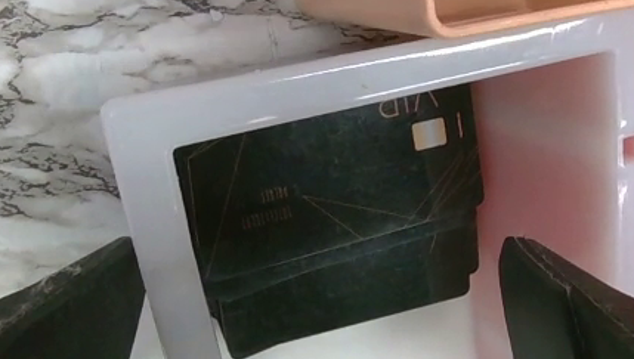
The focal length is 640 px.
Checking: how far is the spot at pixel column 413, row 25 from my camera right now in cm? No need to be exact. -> 12
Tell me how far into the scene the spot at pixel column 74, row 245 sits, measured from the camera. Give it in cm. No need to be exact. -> 20
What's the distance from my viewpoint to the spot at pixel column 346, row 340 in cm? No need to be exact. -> 23
